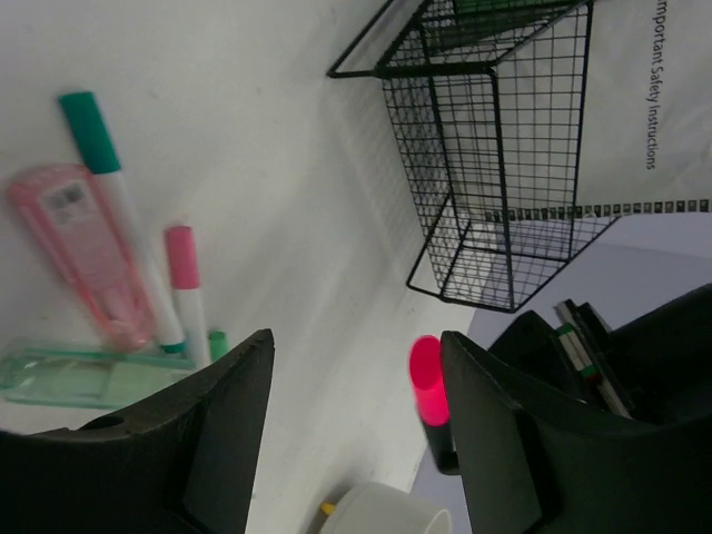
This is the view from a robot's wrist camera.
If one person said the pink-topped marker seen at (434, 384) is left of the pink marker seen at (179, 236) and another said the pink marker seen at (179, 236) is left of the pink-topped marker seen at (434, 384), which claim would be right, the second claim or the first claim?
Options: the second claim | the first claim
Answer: the second claim
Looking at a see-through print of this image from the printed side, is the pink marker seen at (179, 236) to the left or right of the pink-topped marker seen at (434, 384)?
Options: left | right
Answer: left
